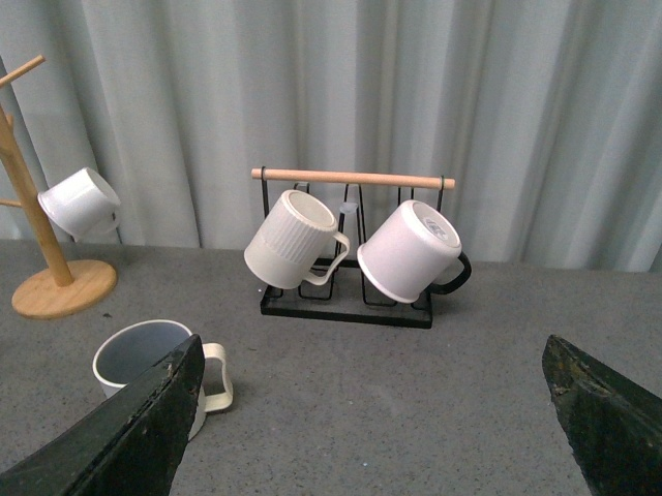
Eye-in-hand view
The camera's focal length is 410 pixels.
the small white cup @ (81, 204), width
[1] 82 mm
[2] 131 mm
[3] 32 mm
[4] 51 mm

[1]

